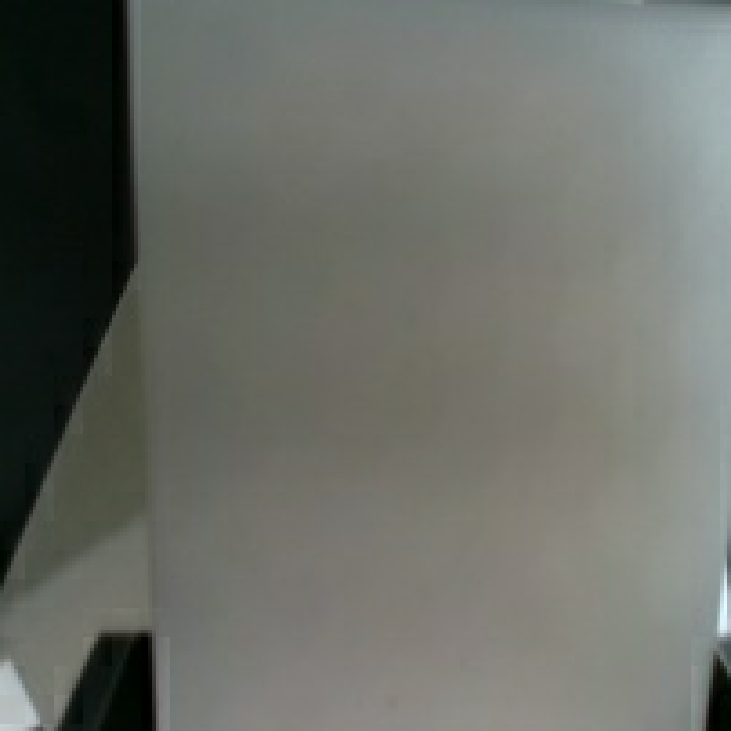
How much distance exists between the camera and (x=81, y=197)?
0.686 feet

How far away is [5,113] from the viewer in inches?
7.89

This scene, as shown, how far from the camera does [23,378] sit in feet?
0.730

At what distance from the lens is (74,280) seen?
21.6 cm

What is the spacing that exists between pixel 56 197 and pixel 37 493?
7.1cm

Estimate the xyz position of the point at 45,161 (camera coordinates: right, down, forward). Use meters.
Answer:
(-0.113, -0.041, 0.205)

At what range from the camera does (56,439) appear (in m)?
0.229

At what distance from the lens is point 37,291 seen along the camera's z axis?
0.707 feet

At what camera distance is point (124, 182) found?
209mm

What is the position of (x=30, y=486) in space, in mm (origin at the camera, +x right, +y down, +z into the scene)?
(-134, 27, 233)

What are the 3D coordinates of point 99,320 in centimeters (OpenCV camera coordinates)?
(-10.1, -1.0, 22.0)

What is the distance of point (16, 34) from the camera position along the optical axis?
195 millimetres

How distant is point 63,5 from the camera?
0.194m
